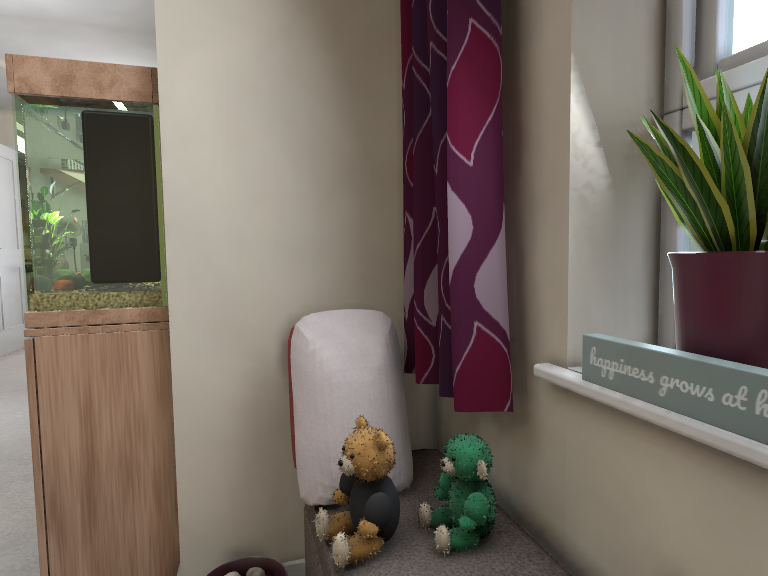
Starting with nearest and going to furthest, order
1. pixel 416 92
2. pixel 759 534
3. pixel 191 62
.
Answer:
1. pixel 759 534
2. pixel 416 92
3. pixel 191 62

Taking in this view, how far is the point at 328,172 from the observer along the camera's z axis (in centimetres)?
119.7

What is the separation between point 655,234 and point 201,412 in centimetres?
104.8

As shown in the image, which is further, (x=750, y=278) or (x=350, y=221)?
(x=350, y=221)

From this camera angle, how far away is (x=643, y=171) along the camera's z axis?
81.4 centimetres

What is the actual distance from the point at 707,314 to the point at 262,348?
3.044 ft

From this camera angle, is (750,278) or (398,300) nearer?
(750,278)

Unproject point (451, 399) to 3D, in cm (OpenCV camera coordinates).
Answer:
(17.7, 29.2, 123.4)

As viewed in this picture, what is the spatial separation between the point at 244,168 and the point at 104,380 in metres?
0.617

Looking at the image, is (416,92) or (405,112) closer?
(416,92)

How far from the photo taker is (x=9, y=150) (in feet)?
15.176

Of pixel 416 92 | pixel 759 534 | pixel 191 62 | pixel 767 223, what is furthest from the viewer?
pixel 191 62

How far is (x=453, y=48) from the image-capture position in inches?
33.20

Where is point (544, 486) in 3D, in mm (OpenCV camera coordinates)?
(294, 363, 864)

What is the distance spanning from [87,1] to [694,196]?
135.60 inches

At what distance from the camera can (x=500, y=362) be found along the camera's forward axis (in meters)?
0.853

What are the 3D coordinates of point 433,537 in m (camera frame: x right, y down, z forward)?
(0.087, 0.440, 0.833)

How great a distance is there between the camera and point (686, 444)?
58.4 centimetres

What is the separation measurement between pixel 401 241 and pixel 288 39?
568 millimetres

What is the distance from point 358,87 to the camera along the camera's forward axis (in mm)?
1206

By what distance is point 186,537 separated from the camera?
114.9 centimetres

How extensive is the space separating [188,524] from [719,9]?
1490 mm

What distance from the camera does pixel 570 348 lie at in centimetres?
79.2
